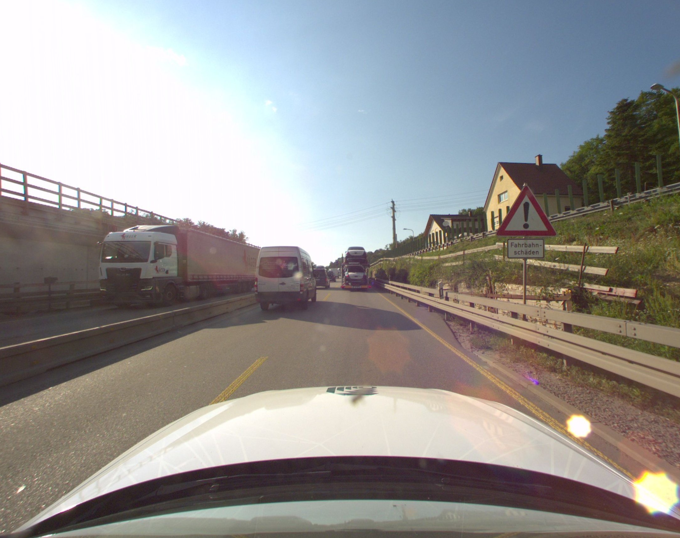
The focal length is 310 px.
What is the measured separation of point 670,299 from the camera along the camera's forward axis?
578 centimetres

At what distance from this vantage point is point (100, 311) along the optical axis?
1371 centimetres

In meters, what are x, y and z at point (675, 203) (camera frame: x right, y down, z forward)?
(11.24, -2.15, 9.98)

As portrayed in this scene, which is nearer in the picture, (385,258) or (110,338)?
(110,338)

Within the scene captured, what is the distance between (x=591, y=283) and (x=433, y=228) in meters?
53.9

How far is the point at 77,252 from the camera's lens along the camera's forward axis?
1861 cm

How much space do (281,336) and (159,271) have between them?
980 cm

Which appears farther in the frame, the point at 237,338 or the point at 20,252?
the point at 20,252

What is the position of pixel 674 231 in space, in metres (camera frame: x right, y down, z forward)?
(9.29, -1.03, 8.27)

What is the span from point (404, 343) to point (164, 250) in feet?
40.9

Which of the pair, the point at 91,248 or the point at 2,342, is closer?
the point at 2,342

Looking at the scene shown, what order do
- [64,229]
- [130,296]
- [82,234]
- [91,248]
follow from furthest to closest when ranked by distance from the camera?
[91,248] → [82,234] → [64,229] → [130,296]

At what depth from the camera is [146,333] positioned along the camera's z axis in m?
7.48

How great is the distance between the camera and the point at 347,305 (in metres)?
14.4

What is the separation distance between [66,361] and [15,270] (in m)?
14.9

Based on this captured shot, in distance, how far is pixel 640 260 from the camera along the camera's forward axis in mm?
7087

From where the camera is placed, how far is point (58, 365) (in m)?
5.21

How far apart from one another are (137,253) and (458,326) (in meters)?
15.7

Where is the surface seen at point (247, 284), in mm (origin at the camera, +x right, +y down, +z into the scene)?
(-7957, 1356, 26457)

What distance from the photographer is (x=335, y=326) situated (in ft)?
29.0

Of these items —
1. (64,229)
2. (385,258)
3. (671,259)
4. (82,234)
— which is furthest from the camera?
(385,258)

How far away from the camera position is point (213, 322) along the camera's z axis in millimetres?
10040

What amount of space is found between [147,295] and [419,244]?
78.4 feet
